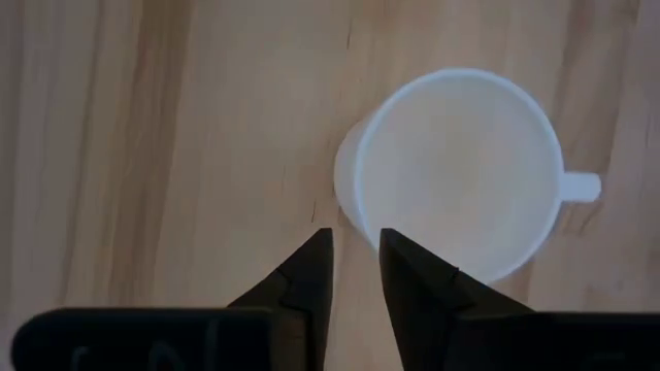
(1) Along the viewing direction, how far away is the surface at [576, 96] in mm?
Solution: around 230mm
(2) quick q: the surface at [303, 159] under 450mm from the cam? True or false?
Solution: true
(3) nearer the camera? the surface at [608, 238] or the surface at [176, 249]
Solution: the surface at [176, 249]
